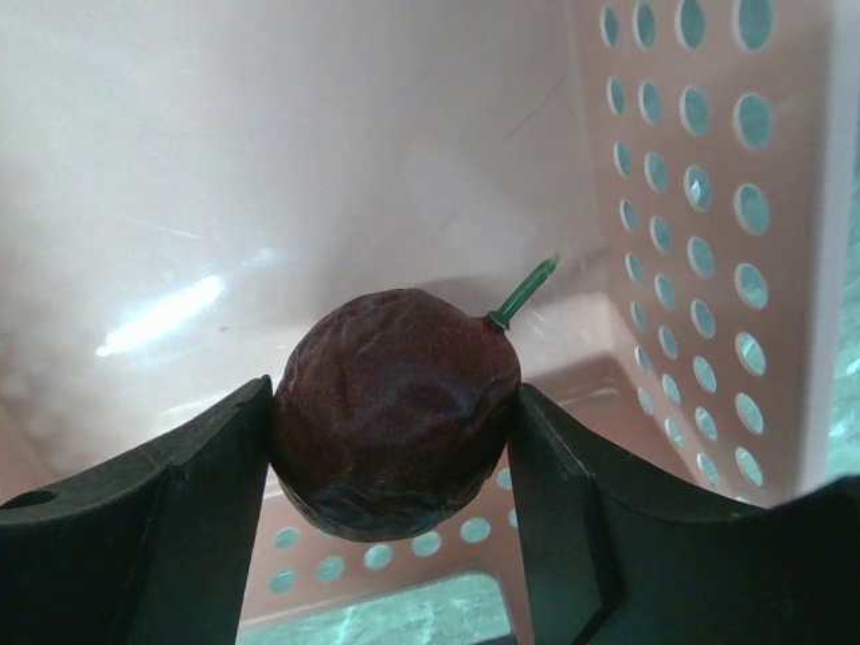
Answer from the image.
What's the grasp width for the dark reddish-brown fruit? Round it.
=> The dark reddish-brown fruit: about 5cm.
